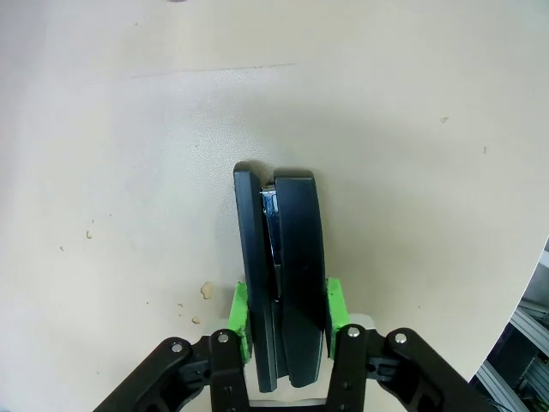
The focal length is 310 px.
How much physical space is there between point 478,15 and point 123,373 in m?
0.34

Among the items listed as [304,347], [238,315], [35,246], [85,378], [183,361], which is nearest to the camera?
[183,361]

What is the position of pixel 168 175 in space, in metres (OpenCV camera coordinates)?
(-0.055, -0.020, 0.155)

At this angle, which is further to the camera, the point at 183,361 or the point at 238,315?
the point at 238,315

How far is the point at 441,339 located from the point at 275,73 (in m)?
0.20

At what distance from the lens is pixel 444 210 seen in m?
0.16

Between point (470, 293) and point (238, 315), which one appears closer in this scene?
point (238, 315)

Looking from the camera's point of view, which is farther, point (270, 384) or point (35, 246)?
point (35, 246)

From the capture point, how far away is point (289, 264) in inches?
5.12

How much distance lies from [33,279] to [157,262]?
0.351 ft

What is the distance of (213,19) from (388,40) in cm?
9.2

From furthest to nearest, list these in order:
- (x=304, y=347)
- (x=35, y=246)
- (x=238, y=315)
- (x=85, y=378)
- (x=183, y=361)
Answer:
(x=85, y=378)
(x=35, y=246)
(x=304, y=347)
(x=238, y=315)
(x=183, y=361)

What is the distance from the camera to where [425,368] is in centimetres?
8.0

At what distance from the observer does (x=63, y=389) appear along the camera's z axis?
0.646 feet

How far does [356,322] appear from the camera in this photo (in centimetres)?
11.3

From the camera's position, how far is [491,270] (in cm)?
16.9

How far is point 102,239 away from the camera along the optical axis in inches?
6.42

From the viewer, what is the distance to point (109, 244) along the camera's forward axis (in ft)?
0.54

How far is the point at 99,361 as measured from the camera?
18.6cm

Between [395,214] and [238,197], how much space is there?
0.277ft

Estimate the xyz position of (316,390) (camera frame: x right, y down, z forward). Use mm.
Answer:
(28, 119, 184)

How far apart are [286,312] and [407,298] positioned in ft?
0.28

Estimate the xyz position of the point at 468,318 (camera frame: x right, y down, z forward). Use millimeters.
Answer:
(134, 73, 177)
